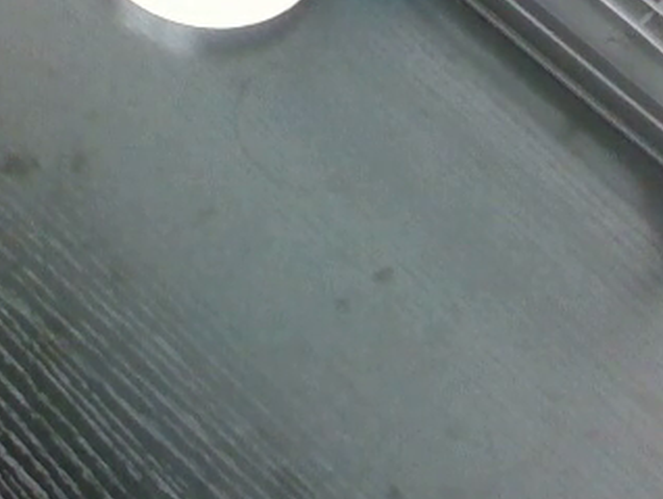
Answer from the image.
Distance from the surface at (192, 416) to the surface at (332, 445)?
4.5 centimeters

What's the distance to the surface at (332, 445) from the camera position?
39.9 centimeters

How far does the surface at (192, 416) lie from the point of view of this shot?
39.4 centimeters

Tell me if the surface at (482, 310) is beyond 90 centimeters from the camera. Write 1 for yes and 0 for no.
0

